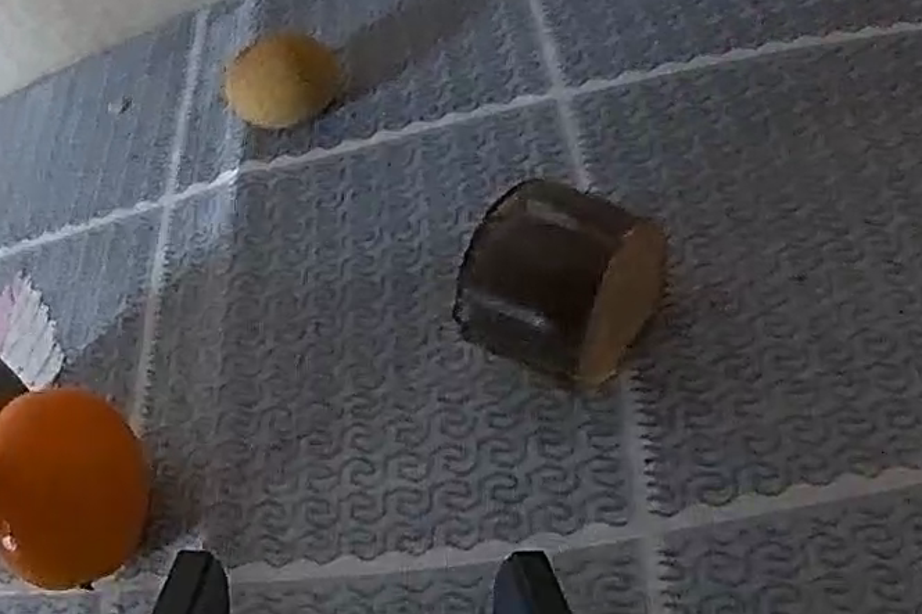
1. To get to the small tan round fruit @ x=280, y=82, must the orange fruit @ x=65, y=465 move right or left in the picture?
right
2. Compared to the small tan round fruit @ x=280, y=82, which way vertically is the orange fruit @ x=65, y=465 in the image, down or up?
down
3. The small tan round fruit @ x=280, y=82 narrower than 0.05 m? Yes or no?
yes
